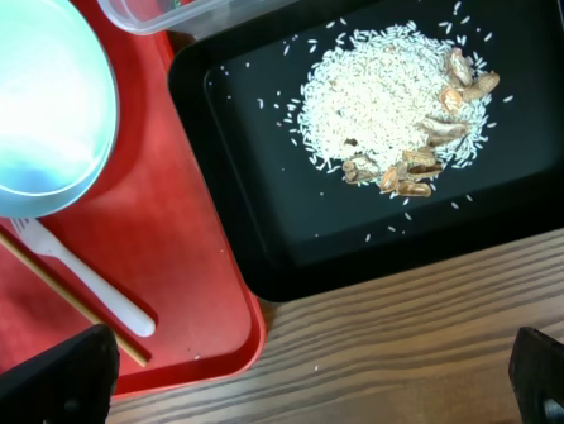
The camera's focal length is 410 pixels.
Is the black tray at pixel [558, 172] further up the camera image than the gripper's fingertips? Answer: Yes
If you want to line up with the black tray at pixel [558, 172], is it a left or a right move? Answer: Right
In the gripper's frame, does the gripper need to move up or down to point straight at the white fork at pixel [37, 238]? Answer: Down
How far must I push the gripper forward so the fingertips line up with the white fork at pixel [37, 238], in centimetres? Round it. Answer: 22 centimetres
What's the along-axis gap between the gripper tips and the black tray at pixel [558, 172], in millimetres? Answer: 200 millimetres
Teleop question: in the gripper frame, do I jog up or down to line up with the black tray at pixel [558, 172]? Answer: Down
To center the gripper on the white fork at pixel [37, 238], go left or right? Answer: Left
